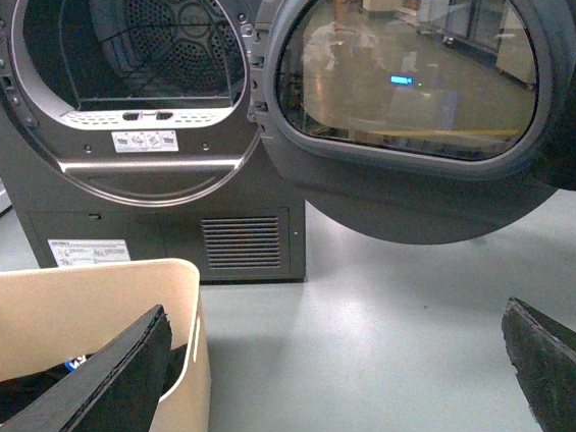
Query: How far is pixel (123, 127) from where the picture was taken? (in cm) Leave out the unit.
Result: 74.9
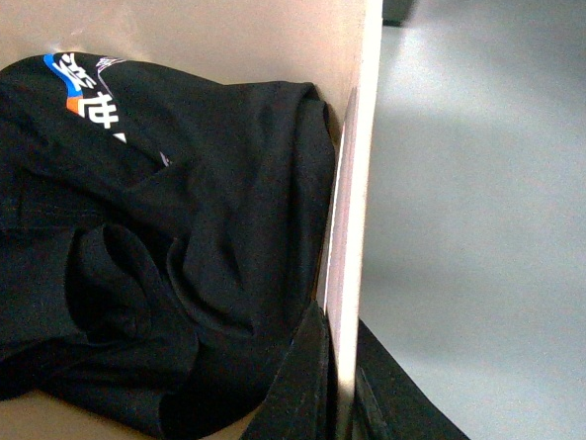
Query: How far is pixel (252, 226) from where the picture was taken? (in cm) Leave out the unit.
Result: 21.0
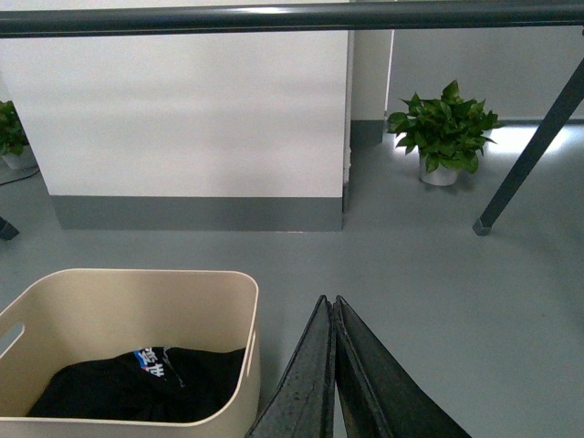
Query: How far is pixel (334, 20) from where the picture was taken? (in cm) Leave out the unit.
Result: 42.7
